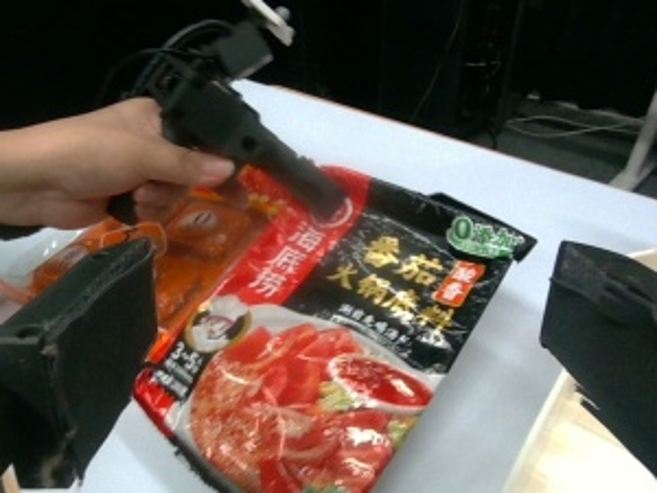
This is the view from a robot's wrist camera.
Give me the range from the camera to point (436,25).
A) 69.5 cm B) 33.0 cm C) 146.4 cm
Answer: C
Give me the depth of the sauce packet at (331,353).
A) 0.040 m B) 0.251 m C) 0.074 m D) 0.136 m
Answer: B
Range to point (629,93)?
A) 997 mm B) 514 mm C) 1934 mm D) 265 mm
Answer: C
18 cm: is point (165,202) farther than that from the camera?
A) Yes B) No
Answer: A
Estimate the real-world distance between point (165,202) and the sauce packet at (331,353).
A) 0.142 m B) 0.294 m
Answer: A
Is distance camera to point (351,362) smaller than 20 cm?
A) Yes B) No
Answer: B
